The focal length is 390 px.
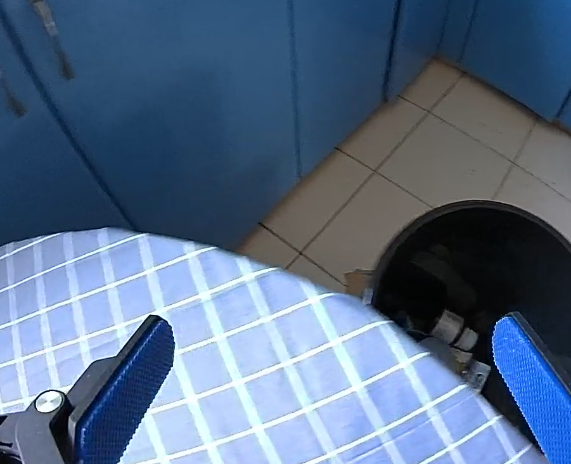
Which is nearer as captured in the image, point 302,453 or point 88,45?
point 302,453

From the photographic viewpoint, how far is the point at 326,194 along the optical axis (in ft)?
3.144

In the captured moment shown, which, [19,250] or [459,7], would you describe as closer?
[19,250]

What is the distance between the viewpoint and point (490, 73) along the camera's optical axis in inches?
41.88

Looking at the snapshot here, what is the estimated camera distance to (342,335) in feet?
0.640

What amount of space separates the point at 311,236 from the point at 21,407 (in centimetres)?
76.7

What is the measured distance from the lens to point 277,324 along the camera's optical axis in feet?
0.658

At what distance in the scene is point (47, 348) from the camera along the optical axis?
7.83 inches

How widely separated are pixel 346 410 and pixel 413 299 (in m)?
0.319

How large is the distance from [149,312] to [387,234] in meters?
0.760

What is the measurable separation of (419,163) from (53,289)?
3.114 feet

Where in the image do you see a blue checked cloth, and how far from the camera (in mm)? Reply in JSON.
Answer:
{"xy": [239, 378], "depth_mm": 188}

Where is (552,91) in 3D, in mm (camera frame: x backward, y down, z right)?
(-926, -424, 799)

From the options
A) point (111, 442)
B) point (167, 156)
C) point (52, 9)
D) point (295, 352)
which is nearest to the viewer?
point (111, 442)

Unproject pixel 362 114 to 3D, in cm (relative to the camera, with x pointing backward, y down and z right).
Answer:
(-98.7, -31.1, 20.1)

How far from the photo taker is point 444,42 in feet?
3.618

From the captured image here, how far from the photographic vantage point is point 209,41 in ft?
1.502

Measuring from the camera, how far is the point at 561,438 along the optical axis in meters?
0.060
